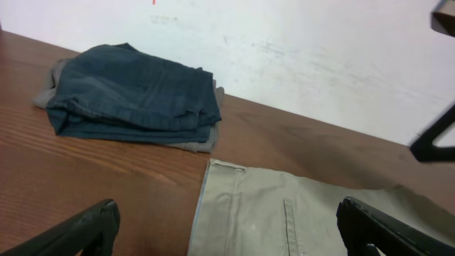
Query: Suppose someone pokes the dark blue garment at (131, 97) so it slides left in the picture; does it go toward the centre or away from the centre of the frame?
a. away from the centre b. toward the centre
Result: a.
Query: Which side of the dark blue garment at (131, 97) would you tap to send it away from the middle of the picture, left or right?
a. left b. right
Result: b.
